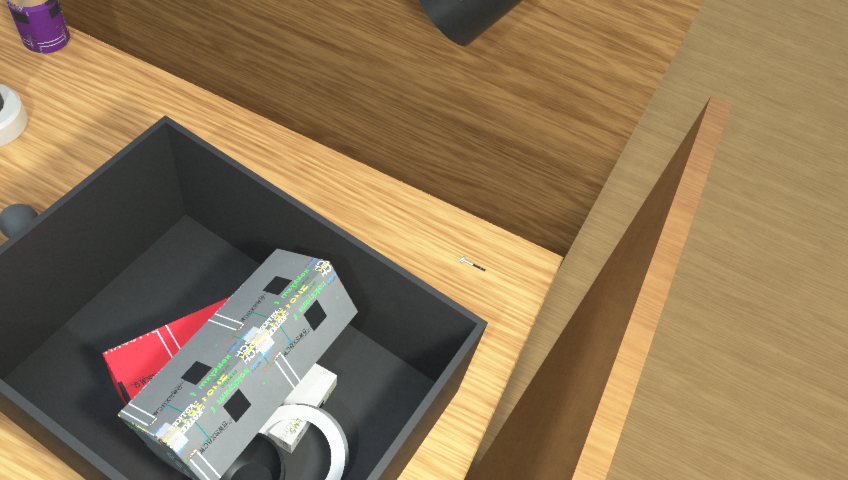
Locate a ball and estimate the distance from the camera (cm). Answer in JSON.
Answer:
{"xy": [15, 218], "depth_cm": 85.5}

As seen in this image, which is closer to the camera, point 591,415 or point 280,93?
point 591,415

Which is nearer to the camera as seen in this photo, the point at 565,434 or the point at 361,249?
the point at 565,434

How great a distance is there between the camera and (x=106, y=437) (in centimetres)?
77.5

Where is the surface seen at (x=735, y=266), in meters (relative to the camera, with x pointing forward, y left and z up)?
(2.033, -0.829, -0.071)

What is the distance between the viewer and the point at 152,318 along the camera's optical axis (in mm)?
852

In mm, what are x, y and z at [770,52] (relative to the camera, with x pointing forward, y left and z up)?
(2542, -1153, 624)

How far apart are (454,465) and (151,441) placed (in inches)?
12.60

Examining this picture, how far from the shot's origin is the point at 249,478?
2.408 feet

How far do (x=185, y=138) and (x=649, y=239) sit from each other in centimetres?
47.4

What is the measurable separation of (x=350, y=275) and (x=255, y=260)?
16.9cm

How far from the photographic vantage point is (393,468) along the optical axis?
690mm

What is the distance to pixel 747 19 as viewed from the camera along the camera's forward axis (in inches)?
103.25

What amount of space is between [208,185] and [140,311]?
6.39 inches

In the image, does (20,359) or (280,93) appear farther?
(280,93)

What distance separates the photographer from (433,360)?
81.9 cm

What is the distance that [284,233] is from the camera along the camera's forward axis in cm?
81.4

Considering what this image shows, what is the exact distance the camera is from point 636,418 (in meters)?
1.756
